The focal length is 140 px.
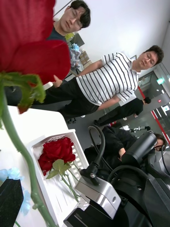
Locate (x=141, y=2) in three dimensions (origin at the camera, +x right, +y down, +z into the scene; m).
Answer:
(0.995, -1.953, 2.404)

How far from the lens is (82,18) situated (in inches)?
36.63

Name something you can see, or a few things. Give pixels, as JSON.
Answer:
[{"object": "red rose", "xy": [32, 38]}]

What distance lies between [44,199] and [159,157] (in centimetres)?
46.4

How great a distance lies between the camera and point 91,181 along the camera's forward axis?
0.477 ft

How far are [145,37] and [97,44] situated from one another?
4.525 feet

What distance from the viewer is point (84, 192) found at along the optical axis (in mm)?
150

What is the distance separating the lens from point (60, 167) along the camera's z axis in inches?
21.63

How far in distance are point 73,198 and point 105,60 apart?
1.203 meters

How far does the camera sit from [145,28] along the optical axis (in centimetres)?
304.7

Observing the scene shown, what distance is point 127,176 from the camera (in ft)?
0.738

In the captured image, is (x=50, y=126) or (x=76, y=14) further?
(x=76, y=14)

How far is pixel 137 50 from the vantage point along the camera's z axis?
12.115ft

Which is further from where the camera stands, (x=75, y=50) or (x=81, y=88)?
(x=75, y=50)

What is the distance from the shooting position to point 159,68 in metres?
4.948

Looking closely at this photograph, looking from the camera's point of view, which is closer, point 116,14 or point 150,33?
point 116,14

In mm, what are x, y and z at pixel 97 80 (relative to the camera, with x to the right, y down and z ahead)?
(129, -319, 1350)

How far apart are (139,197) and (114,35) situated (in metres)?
3.226
